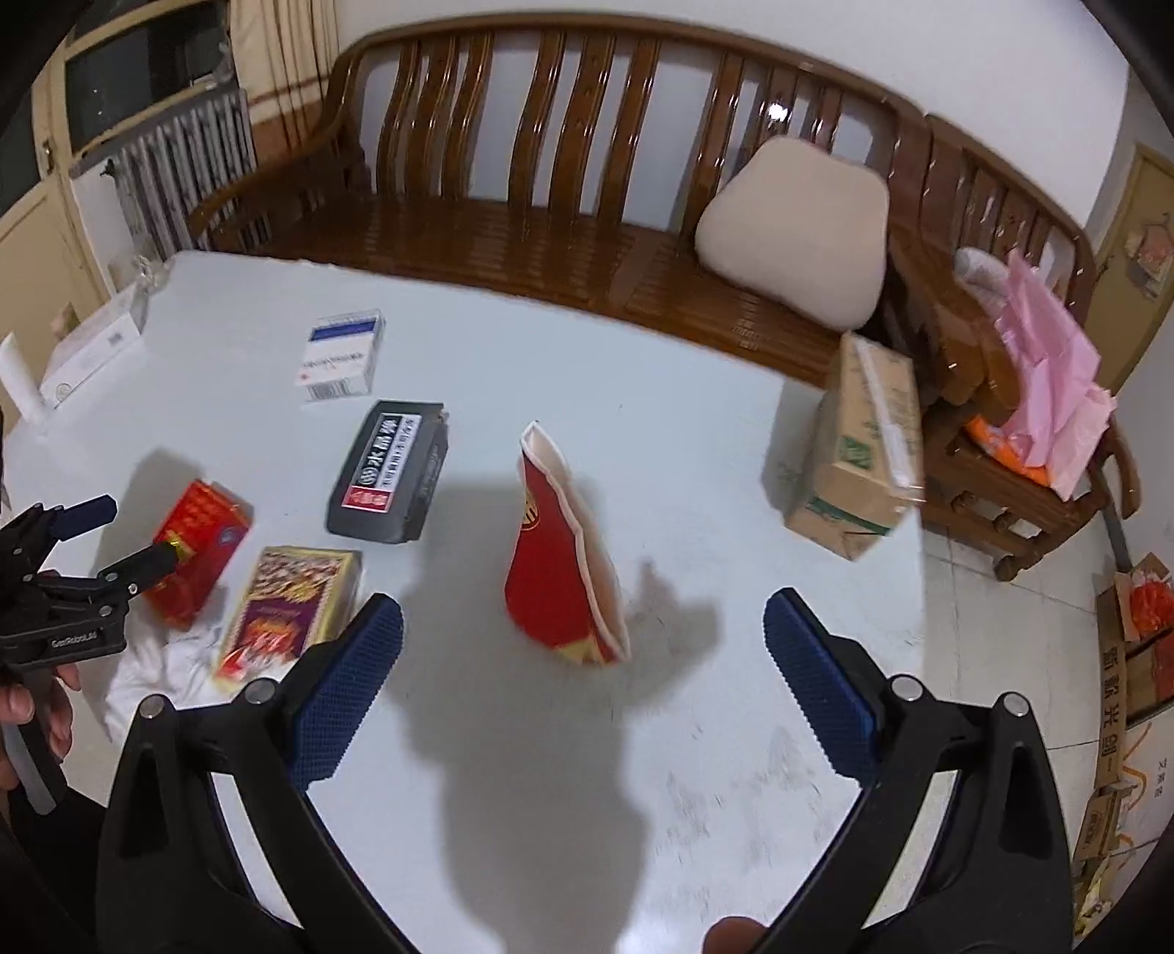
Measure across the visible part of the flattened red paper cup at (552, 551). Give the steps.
True span ≈ 10.6 cm
Opposite edges: (526, 426), (575, 662)
Apparent span = √((575 - 526)² + (662 - 426)²) = 241 px
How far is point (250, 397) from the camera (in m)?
0.293
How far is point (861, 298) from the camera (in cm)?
73.6
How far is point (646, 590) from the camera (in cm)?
23.4
